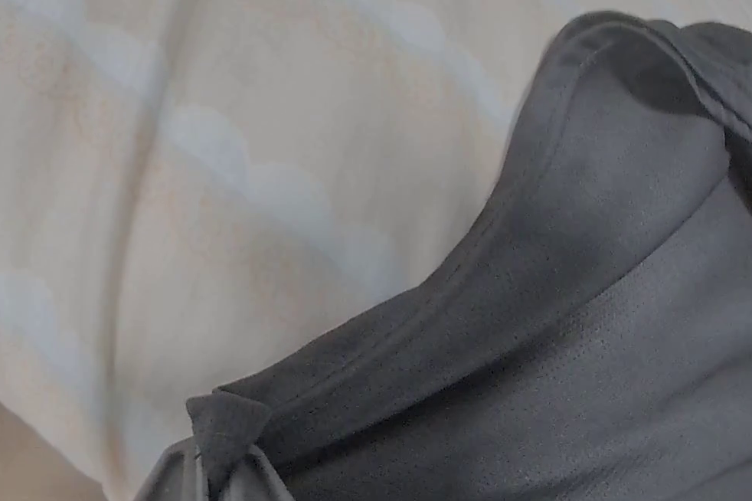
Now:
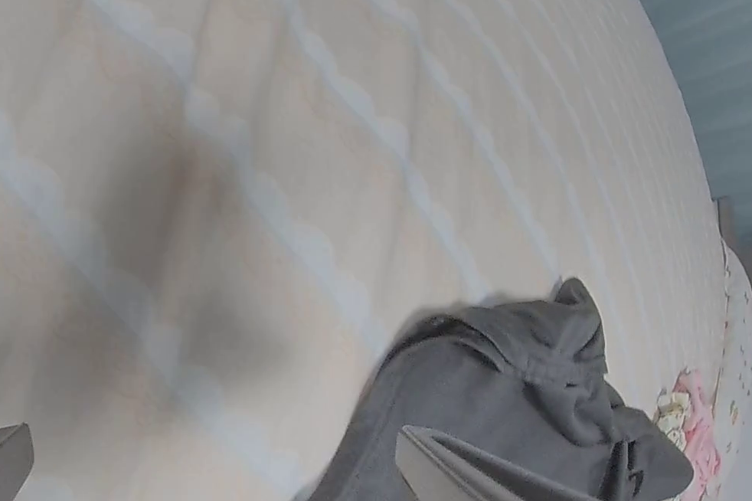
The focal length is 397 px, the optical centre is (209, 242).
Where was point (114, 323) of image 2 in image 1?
[94, 65]
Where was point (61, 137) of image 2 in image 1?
out of view
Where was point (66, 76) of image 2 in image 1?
out of view
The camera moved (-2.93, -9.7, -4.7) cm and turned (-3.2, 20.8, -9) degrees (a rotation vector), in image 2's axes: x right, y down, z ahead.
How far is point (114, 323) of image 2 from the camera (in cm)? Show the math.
Match in image 1: (94, 65)
Lens distortion: too large to triangulate
Depth by eye ≈ 13.9 cm
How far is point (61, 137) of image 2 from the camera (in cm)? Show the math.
Match in image 1: out of view, so can't triangulate
Depth by eye ≈ 13.7 cm
